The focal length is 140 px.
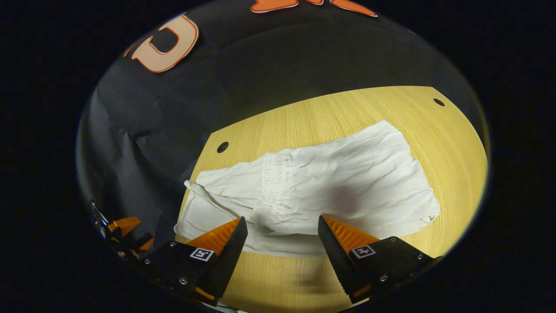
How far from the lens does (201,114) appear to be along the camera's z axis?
415 mm

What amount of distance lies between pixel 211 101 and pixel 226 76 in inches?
4.37

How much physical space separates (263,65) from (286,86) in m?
0.10

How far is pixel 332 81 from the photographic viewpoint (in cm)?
33.3

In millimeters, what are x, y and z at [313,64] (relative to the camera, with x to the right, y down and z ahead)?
(96, -297, 287)

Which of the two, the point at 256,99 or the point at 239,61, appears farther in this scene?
the point at 256,99

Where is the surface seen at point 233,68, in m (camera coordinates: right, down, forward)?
(-0.126, -0.289, 0.293)

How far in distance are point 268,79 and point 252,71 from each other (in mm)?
53

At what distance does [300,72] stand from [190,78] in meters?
0.33

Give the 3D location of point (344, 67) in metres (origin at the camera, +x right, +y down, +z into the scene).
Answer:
(0.191, -0.305, 0.284)

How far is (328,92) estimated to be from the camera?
37.2 cm

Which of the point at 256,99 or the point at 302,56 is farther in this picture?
the point at 256,99

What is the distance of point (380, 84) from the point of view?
0.32 meters

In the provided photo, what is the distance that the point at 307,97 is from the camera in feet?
1.28

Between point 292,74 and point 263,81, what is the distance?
0.277ft

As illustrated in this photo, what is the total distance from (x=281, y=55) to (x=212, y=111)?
0.993 feet

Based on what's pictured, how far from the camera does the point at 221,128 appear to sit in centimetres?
47.8

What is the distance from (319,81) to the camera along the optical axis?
33.9 centimetres

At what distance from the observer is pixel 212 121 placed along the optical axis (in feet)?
1.47

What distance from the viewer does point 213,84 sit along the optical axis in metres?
0.33
